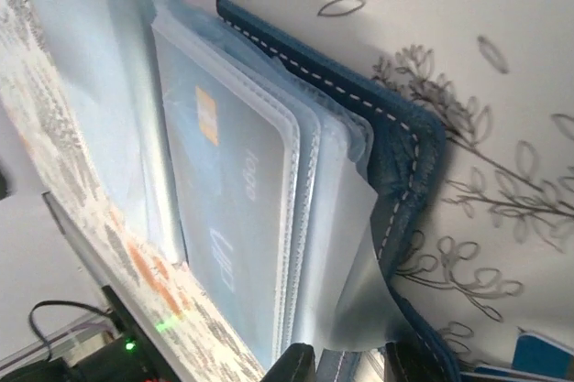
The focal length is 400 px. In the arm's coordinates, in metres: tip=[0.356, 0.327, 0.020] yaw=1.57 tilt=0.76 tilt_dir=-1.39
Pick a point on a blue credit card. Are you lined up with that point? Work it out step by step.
Blue credit card: at (233, 130)
Where the gripper would land if it went straight down: (355, 363)
Gap right in the image: about -0.024 m
Gap up in the image: about 0.055 m
Image right, in the arm's axes = (cos(yaw), sin(yaw)) = (cos(1.57), sin(1.57)) = (0.001, 1.000)
Image up, in the arm's axes = (-sin(yaw), cos(yaw)) = (-1.000, 0.001)
Move = gap right * image right + gap up * image up = -0.024 * (0.001, 1.000) + 0.055 * (-1.000, 0.001) = (-0.055, -0.024) m
New position = tip + move = (0.356, 0.327) + (-0.055, -0.024) = (0.301, 0.303) m
Length of the move = sqrt((-0.055)^2 + (-0.024)^2) = 0.060 m
Lined up (within 0.02 m)? 0.060 >= 0.02, so no
